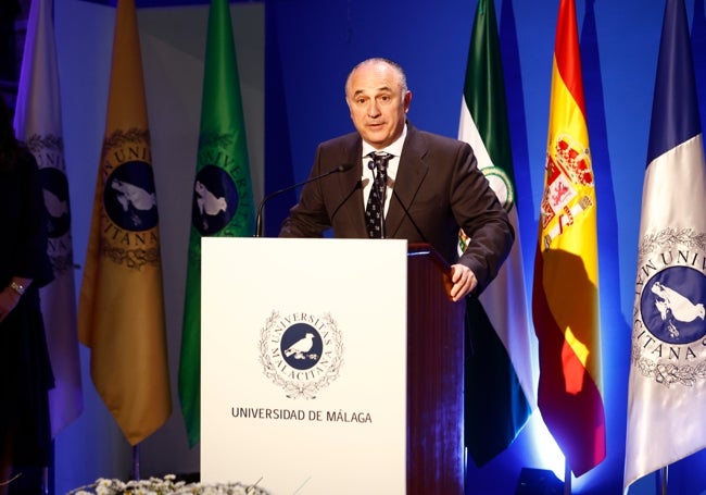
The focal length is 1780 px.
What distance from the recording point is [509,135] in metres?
7.95

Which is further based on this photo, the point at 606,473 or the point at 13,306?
the point at 606,473

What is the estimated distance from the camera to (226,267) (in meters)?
4.19

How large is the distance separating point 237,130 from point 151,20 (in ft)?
3.82

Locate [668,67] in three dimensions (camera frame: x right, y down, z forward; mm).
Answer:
(1253, -712, 7077)

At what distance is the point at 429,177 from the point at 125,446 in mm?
4444

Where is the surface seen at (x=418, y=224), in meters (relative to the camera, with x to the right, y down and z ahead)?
(0.20, -0.07, 5.40)

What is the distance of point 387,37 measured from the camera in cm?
849

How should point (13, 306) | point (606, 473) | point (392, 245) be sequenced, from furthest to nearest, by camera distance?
point (606, 473)
point (13, 306)
point (392, 245)

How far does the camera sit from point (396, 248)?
3.91 meters

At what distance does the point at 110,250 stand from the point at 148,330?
0.40 metres

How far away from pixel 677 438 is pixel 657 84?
142cm

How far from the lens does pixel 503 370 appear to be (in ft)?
25.1

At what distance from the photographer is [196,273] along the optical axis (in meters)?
8.35

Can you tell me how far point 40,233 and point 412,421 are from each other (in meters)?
3.19

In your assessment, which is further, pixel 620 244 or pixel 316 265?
pixel 620 244

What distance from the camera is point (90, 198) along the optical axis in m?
9.00

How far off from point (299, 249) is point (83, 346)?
517 cm

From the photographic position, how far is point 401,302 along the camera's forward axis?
12.9 feet

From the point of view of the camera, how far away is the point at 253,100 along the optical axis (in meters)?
8.96

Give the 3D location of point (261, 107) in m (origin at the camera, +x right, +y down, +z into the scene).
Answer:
(-0.46, -0.70, 8.95)

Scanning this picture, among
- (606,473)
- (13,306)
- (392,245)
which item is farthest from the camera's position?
(606,473)
